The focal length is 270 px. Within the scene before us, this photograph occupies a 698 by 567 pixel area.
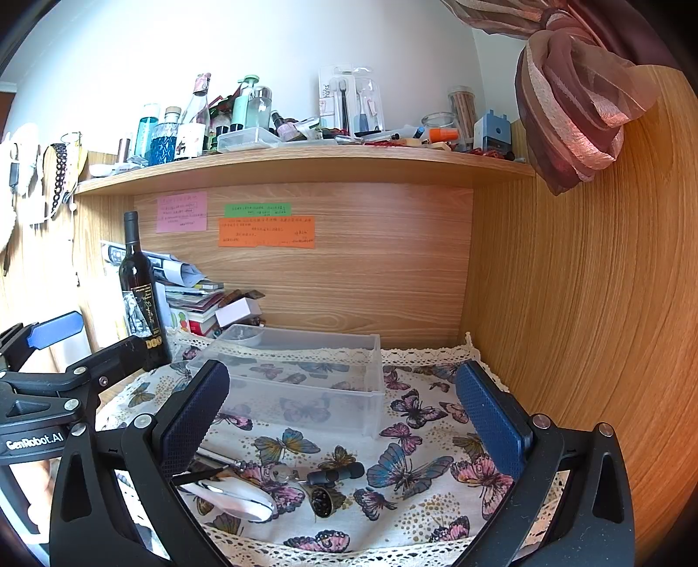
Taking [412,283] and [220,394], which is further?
[412,283]

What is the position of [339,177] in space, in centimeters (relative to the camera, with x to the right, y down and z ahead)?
(-0.5, -19.1, 43.3)

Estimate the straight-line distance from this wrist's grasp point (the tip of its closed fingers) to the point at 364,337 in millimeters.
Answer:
310

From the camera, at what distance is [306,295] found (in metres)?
0.547

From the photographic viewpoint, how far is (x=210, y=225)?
51.5 cm

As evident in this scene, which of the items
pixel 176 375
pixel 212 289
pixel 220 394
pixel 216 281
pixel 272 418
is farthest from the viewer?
pixel 216 281

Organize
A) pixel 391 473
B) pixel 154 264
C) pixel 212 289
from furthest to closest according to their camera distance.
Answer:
1. pixel 212 289
2. pixel 154 264
3. pixel 391 473

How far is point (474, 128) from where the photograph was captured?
1.139 ft

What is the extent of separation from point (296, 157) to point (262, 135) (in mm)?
49

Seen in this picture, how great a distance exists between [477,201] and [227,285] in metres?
0.546

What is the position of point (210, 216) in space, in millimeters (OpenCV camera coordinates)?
(-280, -154, 509)

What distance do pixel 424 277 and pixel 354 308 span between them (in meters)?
0.156

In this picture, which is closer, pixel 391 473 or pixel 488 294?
pixel 391 473

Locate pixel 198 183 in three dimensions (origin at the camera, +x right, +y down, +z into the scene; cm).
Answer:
(-26.3, -19.4, 41.5)

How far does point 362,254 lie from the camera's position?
522mm

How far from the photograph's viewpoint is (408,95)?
449mm

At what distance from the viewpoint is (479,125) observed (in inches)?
12.94

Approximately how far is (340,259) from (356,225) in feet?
0.244

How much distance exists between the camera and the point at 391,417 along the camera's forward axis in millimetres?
335

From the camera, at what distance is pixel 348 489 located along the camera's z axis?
0.223 meters

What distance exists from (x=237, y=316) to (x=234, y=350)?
65 millimetres

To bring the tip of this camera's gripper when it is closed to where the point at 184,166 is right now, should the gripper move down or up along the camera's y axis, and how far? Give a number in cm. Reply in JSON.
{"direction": "up", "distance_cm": 19.7}

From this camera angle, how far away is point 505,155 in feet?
0.881

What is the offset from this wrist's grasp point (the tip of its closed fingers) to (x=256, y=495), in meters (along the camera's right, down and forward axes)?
(-0.076, 0.143, 0.047)

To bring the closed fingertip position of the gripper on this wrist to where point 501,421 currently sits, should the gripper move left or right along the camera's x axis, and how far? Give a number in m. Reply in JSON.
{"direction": "right", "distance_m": 0.049}

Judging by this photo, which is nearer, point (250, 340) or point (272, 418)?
point (272, 418)

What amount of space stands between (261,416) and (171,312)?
0.280 m
